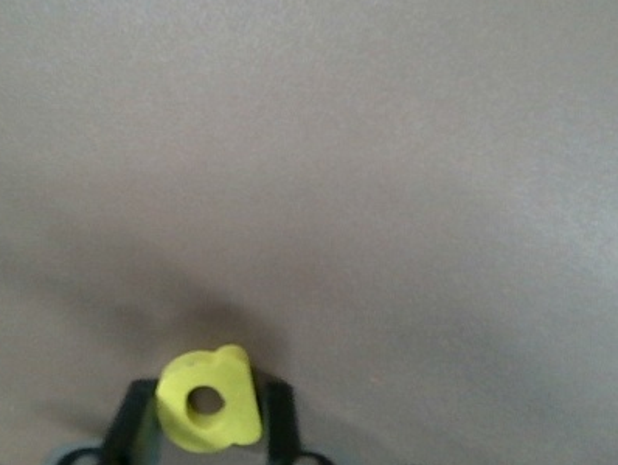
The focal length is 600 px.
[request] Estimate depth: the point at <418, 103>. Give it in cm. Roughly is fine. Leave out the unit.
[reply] 15
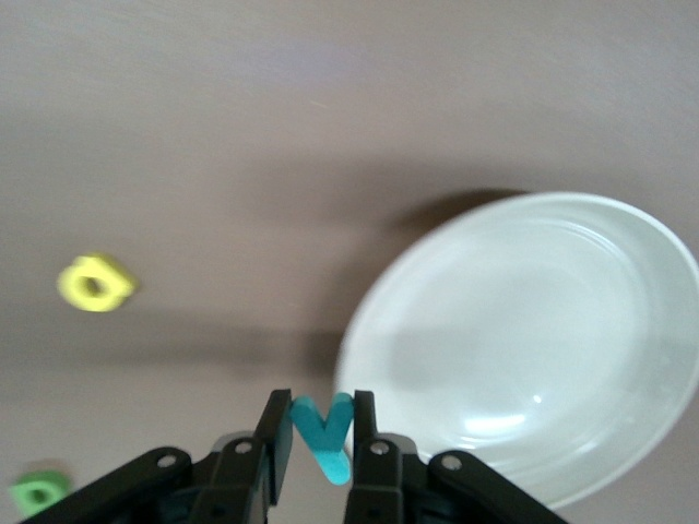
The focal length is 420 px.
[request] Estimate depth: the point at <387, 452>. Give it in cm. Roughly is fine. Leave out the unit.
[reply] 12
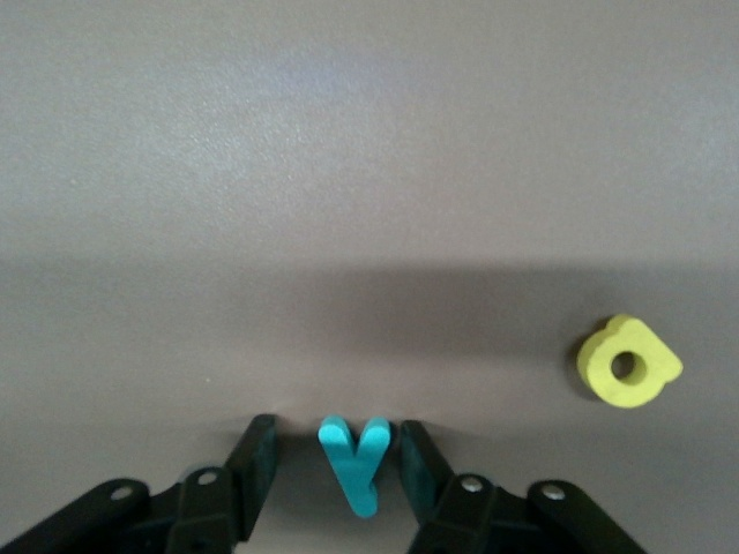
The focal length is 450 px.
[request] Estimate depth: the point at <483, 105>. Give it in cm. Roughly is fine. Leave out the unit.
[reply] 14
